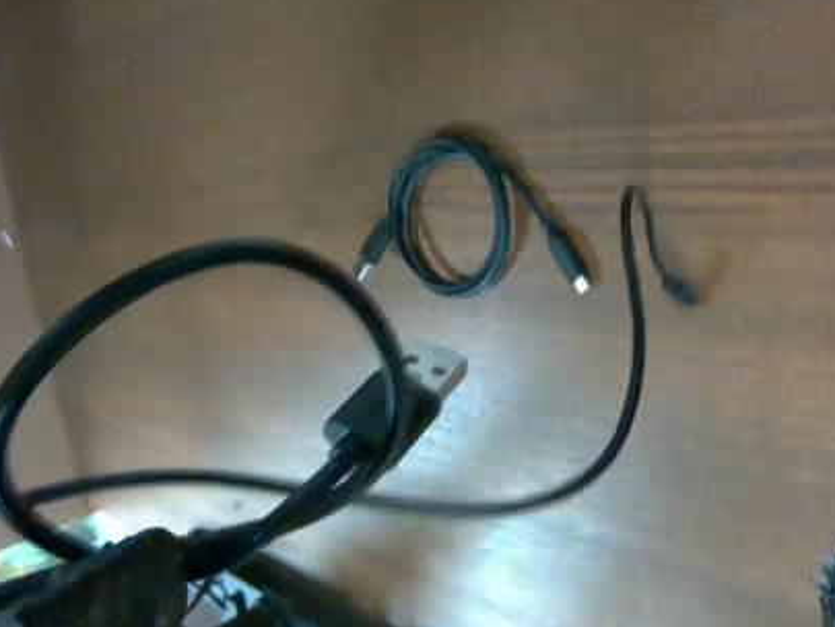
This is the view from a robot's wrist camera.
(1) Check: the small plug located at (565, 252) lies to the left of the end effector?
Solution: no
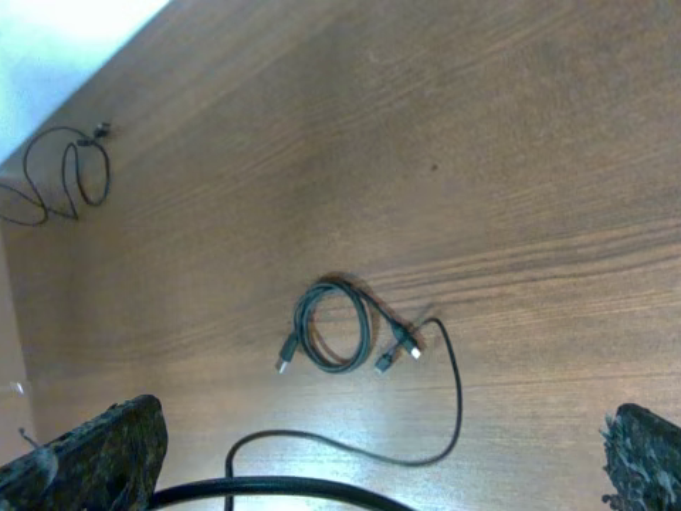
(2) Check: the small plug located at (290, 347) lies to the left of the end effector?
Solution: yes
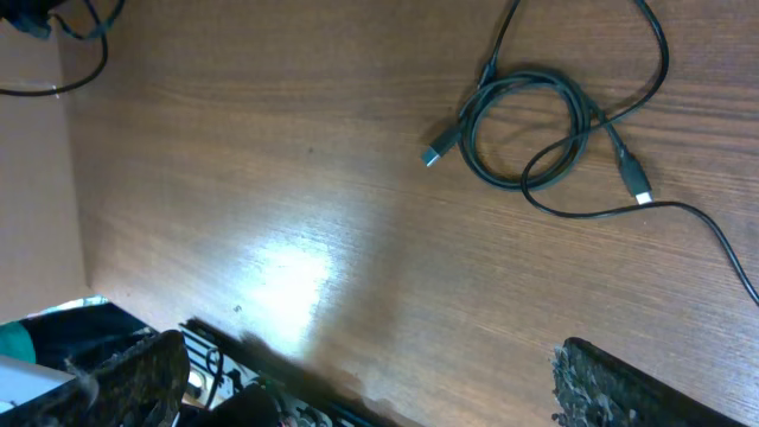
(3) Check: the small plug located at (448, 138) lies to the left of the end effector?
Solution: no
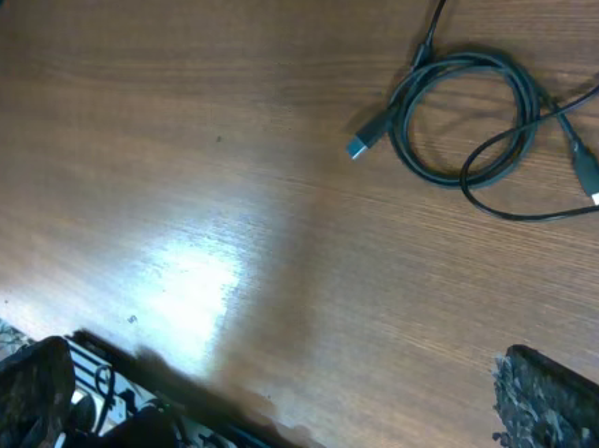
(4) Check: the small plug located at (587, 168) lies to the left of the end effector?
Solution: no
